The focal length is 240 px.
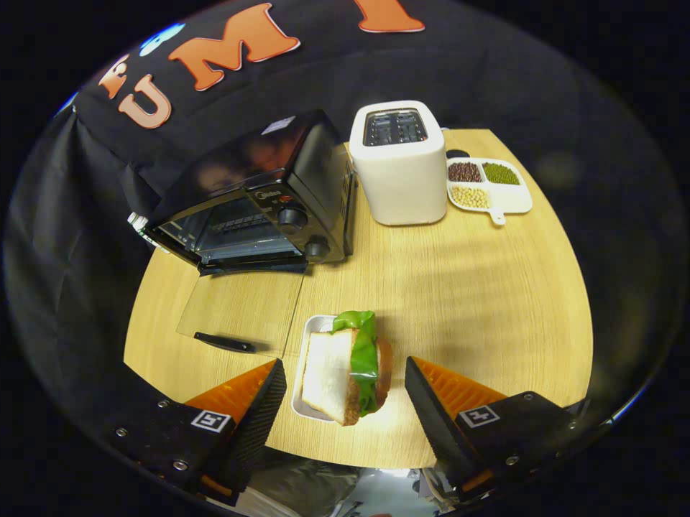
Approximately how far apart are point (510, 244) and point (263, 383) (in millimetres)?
373

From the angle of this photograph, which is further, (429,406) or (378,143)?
(378,143)

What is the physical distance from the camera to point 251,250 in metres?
0.396

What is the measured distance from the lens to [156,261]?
59.5cm

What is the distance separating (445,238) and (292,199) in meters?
0.235

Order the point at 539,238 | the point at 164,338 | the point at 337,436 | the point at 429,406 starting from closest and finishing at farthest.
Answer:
the point at 429,406, the point at 337,436, the point at 539,238, the point at 164,338

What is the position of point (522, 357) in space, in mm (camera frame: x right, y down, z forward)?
(230, 142, 211)

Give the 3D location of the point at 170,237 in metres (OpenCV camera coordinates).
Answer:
(-0.325, -0.050, 0.352)

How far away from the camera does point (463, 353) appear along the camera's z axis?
244 millimetres

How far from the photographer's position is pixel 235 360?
33.1 cm

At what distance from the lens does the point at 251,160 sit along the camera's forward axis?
26.4 centimetres

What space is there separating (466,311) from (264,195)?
0.963 ft

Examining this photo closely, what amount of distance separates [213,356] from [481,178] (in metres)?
0.623

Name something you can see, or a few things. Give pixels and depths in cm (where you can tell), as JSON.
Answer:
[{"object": "tabletop", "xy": [463, 288], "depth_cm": 29.2}, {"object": "toaster oven", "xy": [255, 197], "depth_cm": 23.6}, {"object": "small white tray", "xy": [305, 358]}, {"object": "sandwich", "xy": [345, 368]}, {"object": "white toaster", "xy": [398, 169], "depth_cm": 26.4}]

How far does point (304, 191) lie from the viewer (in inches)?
9.85

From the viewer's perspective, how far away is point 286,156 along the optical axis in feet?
0.784

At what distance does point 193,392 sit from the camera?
0.313m

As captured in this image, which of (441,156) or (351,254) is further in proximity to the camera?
(351,254)
